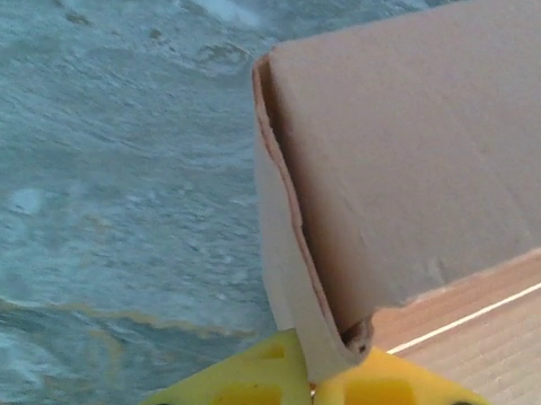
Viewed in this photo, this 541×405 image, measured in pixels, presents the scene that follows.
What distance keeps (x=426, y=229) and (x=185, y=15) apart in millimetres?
177

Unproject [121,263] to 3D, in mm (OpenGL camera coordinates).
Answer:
(-53, -22, -163)

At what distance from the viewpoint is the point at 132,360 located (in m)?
0.15

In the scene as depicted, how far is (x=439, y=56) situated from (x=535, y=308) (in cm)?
13.3

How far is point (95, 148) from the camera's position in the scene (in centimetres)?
17.6

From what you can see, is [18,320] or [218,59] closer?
[18,320]

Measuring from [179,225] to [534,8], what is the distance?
0.431 feet

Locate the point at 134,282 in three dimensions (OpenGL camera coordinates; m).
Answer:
(-0.048, -0.028, -0.161)

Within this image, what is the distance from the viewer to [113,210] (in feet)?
0.55

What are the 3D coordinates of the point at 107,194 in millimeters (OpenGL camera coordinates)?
(-60, 3, -170)

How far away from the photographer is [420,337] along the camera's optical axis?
0.15 meters

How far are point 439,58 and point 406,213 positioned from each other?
26 millimetres

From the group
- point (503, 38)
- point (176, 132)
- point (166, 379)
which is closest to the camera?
point (503, 38)

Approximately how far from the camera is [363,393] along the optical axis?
0.07 meters

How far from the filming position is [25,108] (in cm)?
18.0

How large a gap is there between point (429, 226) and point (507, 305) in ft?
0.42

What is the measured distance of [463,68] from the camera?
63 mm

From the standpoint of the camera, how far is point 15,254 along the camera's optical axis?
0.16 m

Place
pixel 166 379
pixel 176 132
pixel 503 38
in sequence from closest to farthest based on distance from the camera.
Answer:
1. pixel 503 38
2. pixel 166 379
3. pixel 176 132

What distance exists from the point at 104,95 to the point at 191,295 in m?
0.09

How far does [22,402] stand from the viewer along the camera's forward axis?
0.486 ft

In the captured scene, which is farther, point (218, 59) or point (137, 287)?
point (218, 59)

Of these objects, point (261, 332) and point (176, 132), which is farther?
point (176, 132)
